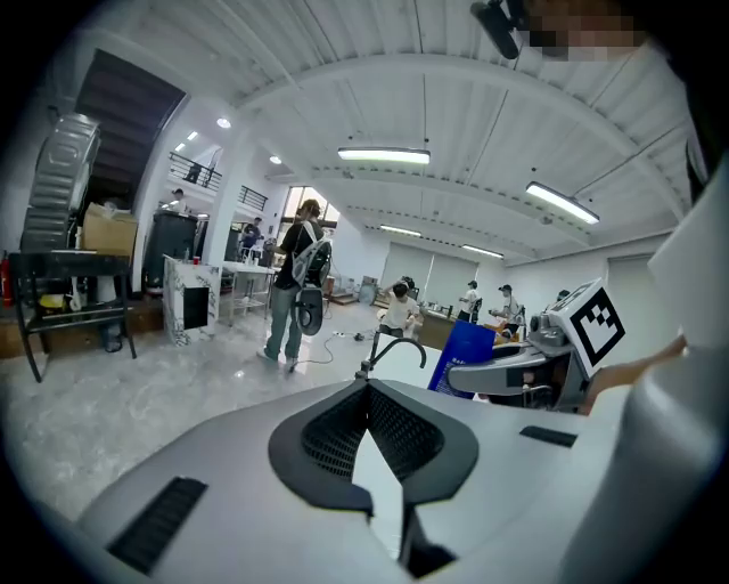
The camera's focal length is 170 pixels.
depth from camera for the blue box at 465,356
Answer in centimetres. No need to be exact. 16 cm
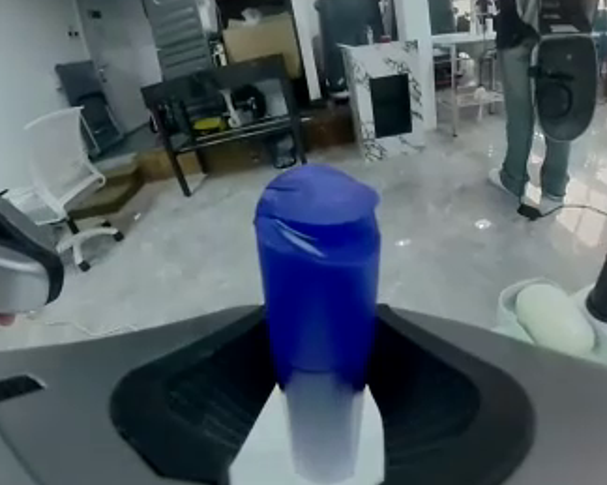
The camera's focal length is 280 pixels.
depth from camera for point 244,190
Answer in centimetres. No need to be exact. 204 cm
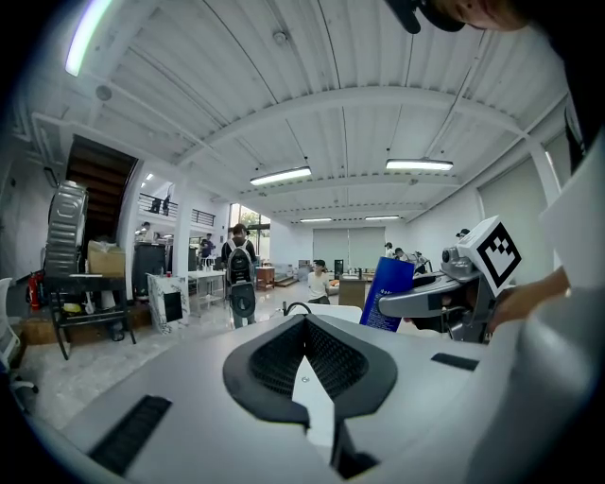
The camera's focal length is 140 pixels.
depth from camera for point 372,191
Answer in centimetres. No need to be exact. 344 cm
